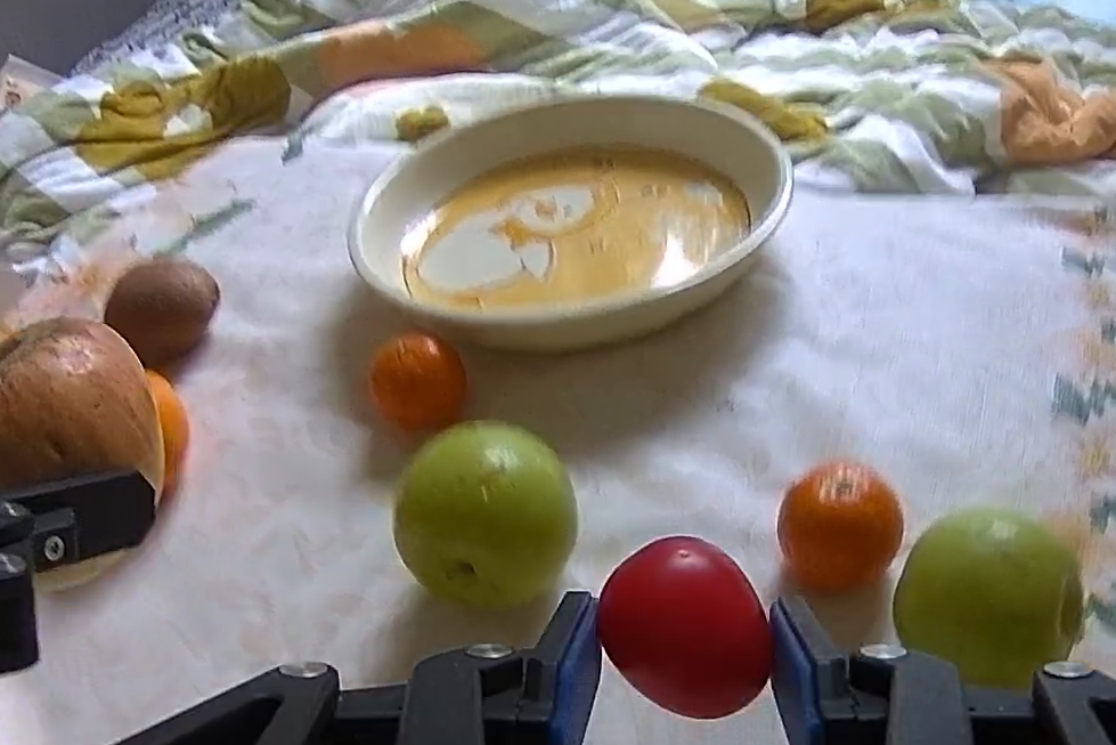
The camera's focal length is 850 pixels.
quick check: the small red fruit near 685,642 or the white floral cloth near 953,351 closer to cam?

the small red fruit

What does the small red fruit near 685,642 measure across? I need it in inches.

around 1.0 inches

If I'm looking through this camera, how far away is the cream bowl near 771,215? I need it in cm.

around 33.0 centimetres

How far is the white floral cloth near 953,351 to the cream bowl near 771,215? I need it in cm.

around 8.9 centimetres

